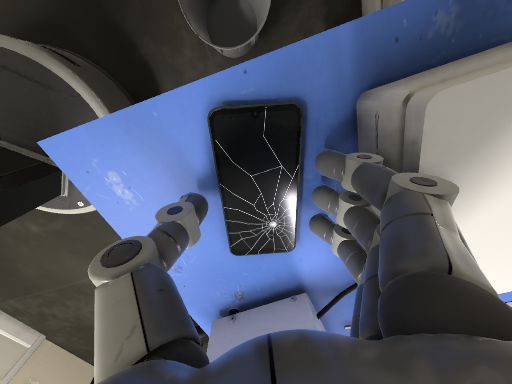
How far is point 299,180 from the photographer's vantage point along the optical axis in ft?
0.544

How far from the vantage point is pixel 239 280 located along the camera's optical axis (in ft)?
0.781

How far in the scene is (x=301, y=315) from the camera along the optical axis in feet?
0.717

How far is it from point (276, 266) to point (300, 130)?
0.542 feet

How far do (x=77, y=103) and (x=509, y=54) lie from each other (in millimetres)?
864

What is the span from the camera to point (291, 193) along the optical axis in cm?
17.1

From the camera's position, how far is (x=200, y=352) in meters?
0.061

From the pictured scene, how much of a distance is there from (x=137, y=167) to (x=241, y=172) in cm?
9.3

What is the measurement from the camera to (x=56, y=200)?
0.721 metres

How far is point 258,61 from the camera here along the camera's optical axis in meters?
0.129

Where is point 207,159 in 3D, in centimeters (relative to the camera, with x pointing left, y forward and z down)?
(4.3, 16.1, -2.9)

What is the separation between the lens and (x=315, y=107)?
5.71 inches

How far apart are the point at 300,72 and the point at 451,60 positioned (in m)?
0.111

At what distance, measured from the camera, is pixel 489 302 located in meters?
0.036

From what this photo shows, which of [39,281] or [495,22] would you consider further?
[39,281]

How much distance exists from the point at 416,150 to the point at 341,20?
91.4 centimetres

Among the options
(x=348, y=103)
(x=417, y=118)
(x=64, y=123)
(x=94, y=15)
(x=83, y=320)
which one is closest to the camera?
(x=417, y=118)

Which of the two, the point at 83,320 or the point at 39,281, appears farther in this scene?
the point at 83,320

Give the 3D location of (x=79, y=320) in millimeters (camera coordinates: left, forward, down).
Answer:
(1492, 1541, 1086)

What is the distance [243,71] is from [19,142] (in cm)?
93.0

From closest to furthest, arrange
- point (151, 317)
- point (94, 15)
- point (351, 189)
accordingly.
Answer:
point (151, 317)
point (351, 189)
point (94, 15)

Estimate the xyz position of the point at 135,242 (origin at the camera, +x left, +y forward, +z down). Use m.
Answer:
(0.063, 0.096, 0.026)
